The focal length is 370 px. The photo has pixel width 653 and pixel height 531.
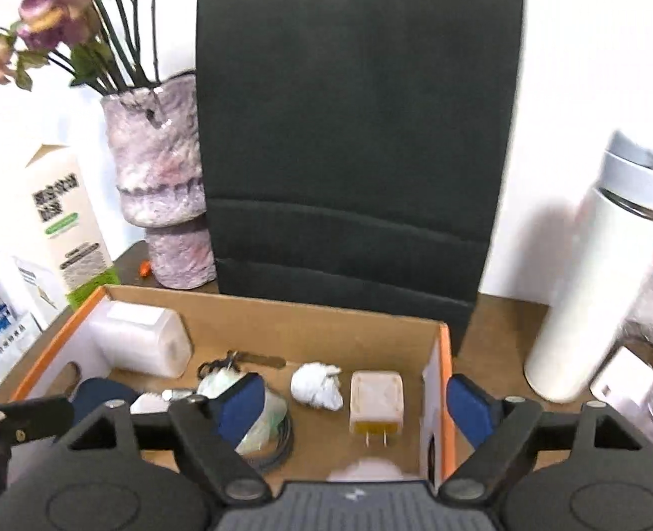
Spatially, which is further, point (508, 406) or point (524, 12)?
point (524, 12)

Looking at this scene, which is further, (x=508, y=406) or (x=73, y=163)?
(x=73, y=163)

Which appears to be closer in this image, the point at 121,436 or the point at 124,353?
the point at 121,436

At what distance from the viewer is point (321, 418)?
27.9 centimetres

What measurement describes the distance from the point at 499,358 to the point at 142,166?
0.392 metres

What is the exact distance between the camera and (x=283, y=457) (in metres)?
0.247

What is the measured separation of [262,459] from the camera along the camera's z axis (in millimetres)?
243

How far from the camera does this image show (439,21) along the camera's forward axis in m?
0.194

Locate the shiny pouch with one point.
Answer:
(260, 424)

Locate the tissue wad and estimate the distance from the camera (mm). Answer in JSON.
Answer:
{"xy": [316, 384], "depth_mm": 282}

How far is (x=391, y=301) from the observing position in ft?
1.062

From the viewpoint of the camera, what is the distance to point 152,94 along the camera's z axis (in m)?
0.285

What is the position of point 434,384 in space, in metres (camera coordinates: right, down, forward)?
(0.076, 0.084, 0.249)

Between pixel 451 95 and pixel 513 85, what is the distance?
0.042 meters

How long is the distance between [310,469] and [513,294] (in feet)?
0.990

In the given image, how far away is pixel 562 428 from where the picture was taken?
72mm

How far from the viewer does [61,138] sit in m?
0.515

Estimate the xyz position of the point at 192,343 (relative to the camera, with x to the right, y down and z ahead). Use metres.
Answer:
(-0.132, 0.074, 0.341)

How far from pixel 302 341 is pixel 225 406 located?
0.208 meters

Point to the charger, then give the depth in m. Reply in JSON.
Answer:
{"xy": [376, 404], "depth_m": 0.255}
